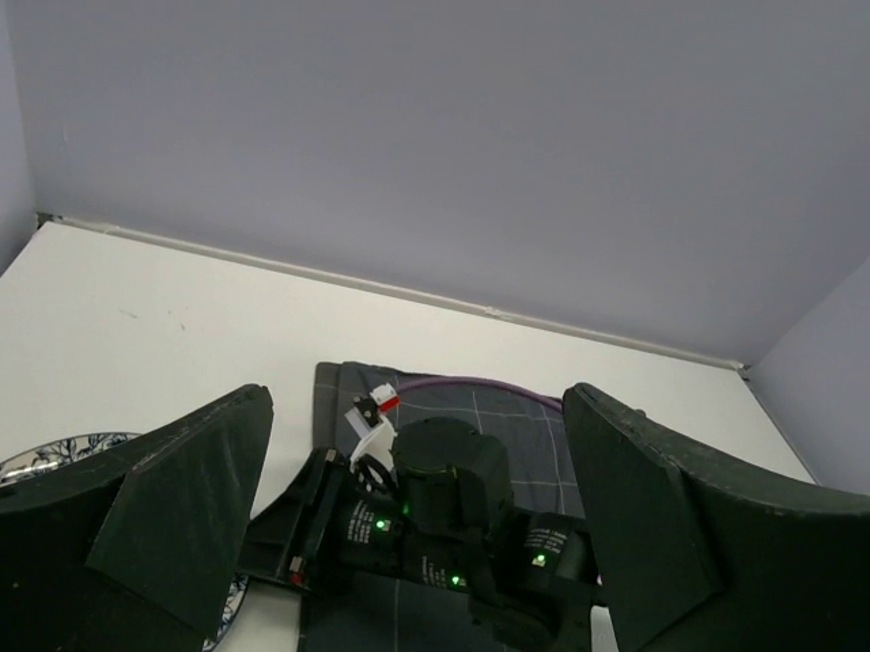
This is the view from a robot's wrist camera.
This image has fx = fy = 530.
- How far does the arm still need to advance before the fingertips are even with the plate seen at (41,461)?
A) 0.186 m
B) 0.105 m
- B
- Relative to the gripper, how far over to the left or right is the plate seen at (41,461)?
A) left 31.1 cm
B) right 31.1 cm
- A
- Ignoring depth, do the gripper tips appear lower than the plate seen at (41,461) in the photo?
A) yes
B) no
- B
